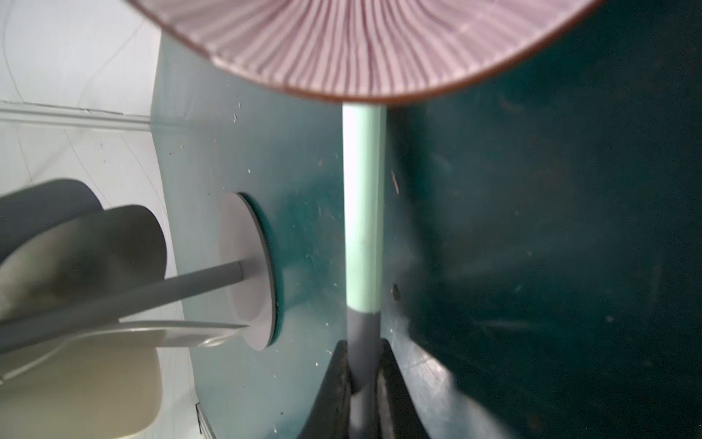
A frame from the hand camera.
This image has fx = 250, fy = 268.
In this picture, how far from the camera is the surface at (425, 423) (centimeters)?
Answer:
roughly 9.8 cm
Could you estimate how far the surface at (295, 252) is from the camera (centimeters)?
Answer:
roughly 16.4 cm
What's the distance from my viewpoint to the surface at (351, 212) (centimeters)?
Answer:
roughly 7.3 cm
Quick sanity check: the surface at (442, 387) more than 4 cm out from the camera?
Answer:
yes
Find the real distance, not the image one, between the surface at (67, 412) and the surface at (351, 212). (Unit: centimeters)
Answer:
roughly 21.8 cm
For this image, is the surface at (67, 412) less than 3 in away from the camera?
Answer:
no
